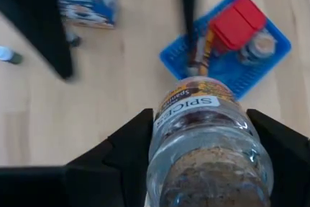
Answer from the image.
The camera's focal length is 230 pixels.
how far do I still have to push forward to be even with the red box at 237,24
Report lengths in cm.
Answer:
Close to 20.3cm.
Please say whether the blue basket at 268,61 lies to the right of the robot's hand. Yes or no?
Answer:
yes
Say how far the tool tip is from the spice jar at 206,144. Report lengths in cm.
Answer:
I estimate 4.0cm.
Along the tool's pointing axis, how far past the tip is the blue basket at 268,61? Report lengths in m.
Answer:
Still 0.218m.
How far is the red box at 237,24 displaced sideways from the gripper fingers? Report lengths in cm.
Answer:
For the red box at 237,24: 6.1cm right.
